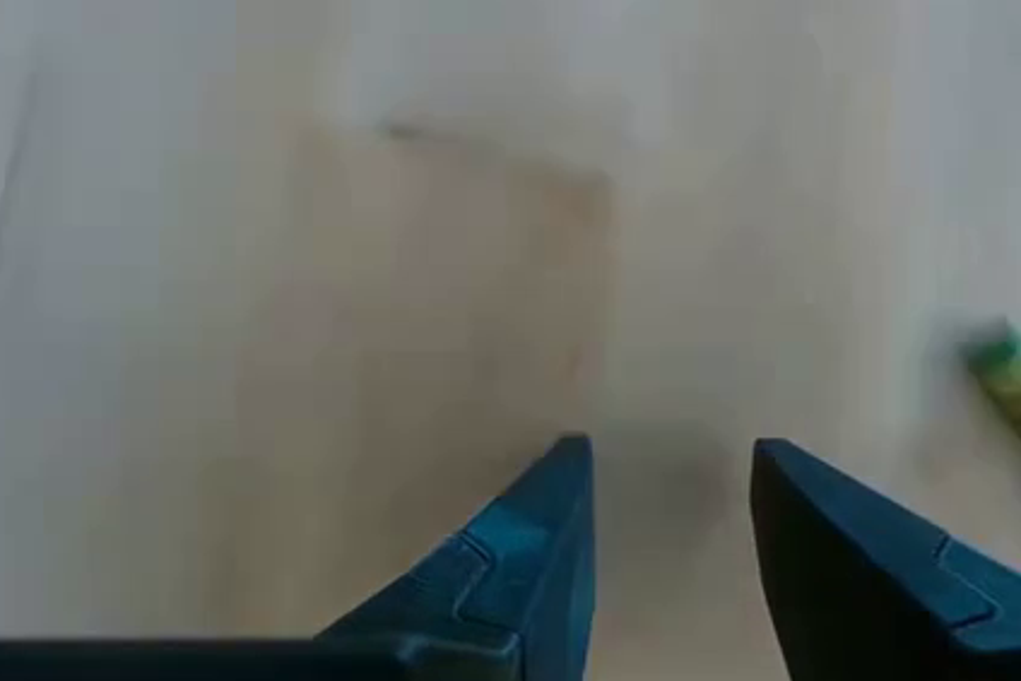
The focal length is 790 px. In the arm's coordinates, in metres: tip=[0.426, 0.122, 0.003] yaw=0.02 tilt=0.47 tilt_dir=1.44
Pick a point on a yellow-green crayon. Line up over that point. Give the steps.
Yellow-green crayon: pixel (1010, 364)
Going straight down, the gripper lands at: (693, 482)
Error right in the image ≈ 0.048 m
Error up in the image ≈ 0.017 m
Image right, in the arm's axes = (cos(yaw), sin(yaw)) = (cos(0.02), sin(0.02)) = (1.000, 0.020)
Image up, in the arm's axes = (-sin(yaw), cos(yaw)) = (-0.020, 1.000)
Move = error right * image right + error up * image up = 0.048 * (1.000, 0.020) + 0.017 * (-0.020, 1.000) = (0.048, 0.018) m
Goal = tip + move = (0.426, 0.122) + (0.048, 0.018) = (0.474, 0.140) m
Length of the move = sqrt(0.048^2 + 0.018^2) = 0.051 m
Lined up already (within 0.02 m)? 0.051 >= 0.02, so no
